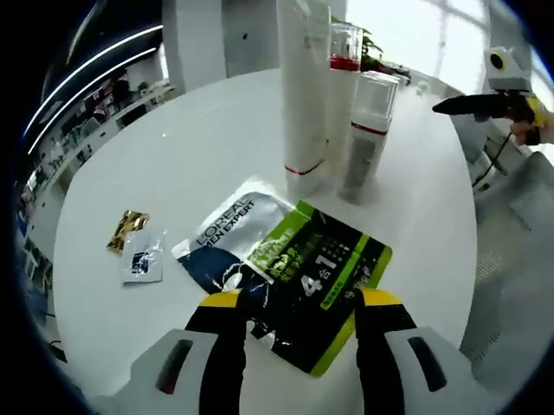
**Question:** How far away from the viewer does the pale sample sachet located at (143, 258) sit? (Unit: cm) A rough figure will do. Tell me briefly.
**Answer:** Maybe 14 cm.

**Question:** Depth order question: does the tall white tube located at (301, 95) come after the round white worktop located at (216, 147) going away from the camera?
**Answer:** no

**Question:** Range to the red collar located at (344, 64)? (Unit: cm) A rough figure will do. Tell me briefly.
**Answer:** About 12 cm from the camera.

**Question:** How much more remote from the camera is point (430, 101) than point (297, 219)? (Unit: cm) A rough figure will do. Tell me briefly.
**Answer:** 51 cm behind.

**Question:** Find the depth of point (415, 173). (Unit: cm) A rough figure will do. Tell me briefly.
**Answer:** That's 22 cm.

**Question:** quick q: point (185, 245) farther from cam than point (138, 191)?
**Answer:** no

